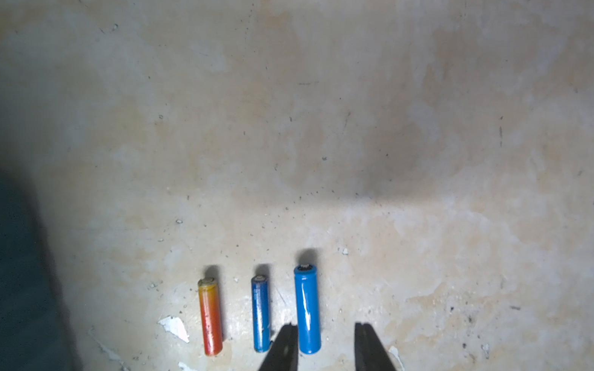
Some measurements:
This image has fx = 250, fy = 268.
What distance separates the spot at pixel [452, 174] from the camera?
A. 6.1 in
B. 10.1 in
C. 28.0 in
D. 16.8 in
A.
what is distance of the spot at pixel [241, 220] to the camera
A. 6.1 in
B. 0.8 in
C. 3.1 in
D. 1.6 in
A.
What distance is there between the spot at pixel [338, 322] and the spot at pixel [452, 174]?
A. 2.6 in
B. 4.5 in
B.
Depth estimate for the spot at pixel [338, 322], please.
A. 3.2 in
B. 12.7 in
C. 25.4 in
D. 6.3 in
D.
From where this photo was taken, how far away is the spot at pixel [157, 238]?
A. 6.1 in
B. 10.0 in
A.
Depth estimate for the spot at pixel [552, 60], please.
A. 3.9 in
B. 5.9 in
B.
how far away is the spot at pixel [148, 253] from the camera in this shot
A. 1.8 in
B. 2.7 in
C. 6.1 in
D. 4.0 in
C.
